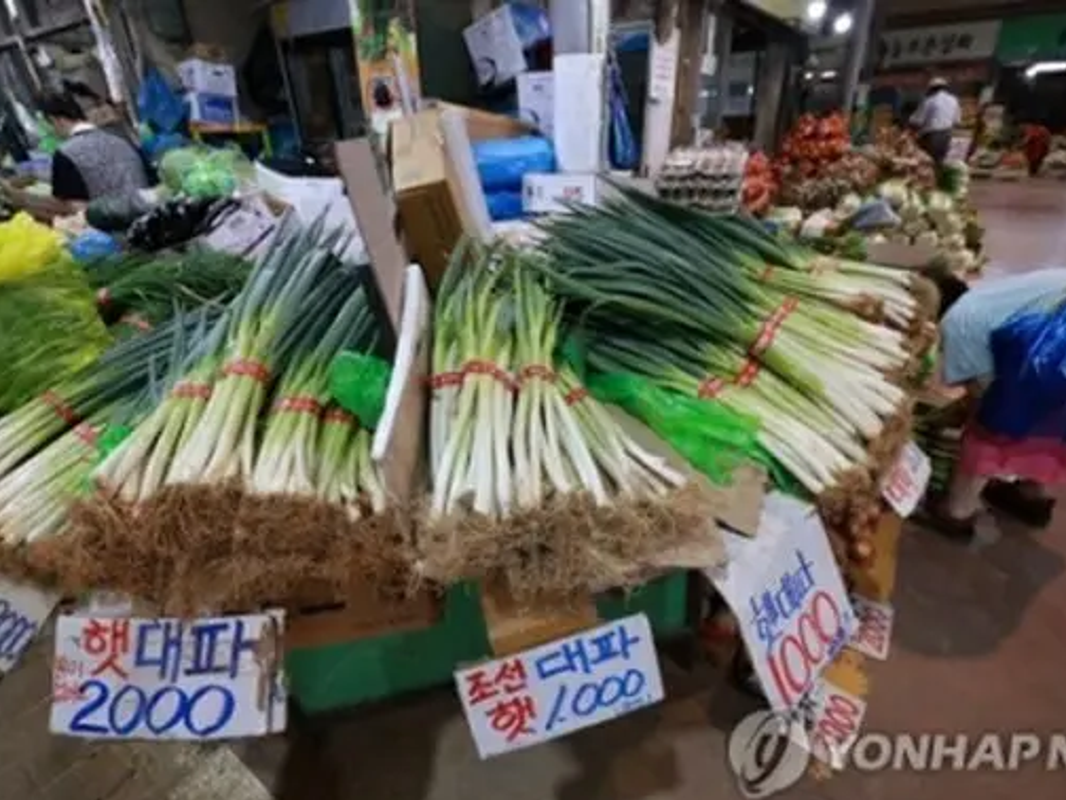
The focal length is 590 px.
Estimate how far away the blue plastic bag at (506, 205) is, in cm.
361.1
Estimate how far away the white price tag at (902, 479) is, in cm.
143.8
